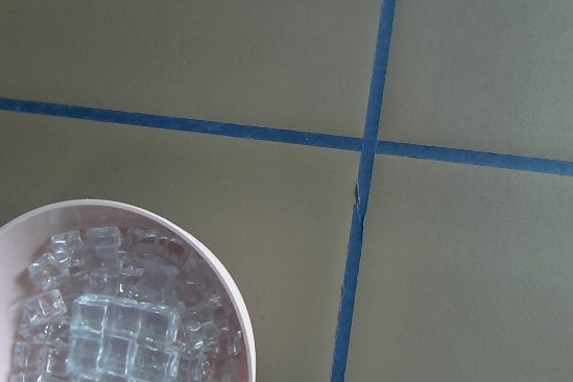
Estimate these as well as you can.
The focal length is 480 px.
Facing the lens head-on, would the ice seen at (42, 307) be off to your left or right?
right

If every pixel's y were replaced by height minus y, which side would the ice land on, right or left?
left

